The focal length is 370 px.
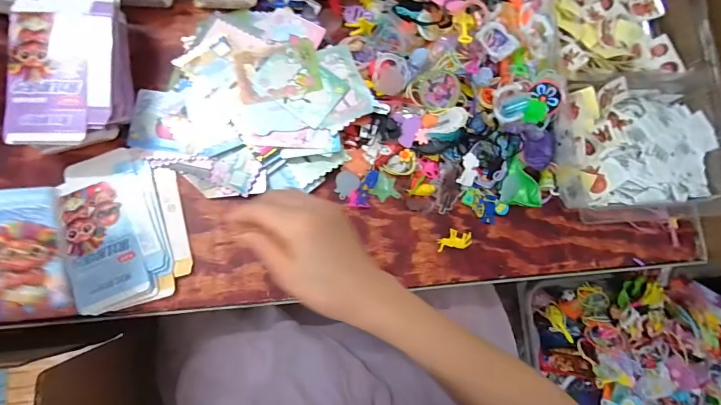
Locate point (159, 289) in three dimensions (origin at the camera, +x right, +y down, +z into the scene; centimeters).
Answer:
(-19.7, 8.5, 36.7)

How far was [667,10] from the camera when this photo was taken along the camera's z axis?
1.575 feet

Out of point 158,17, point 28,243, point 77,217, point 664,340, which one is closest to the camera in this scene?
point 28,243

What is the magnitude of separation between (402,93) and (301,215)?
21.3 centimetres

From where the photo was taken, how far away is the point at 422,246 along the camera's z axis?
0.42 metres

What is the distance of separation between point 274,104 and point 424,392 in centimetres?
33.1

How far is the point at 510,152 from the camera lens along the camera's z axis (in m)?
0.43

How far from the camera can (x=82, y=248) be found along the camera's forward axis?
1.182 ft

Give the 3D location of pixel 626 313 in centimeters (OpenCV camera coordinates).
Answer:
(43.7, 18.3, 61.6)

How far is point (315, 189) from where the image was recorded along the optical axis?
1.325ft

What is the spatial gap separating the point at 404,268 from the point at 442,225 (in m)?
0.07

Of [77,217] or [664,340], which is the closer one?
[77,217]

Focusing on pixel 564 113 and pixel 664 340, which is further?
pixel 664 340

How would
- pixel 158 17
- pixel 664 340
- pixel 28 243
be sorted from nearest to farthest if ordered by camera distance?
1. pixel 28 243
2. pixel 158 17
3. pixel 664 340

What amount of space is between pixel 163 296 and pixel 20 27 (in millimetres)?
276

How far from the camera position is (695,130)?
45.2 cm

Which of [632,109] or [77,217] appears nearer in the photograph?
[77,217]

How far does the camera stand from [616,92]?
424 mm

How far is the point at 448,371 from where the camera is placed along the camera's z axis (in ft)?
1.01

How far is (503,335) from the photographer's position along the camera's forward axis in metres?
0.50

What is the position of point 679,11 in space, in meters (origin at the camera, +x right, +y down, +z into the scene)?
(0.403, -0.240, 0.470)

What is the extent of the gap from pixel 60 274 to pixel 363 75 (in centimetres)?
33.6

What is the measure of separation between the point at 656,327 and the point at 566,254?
336 millimetres
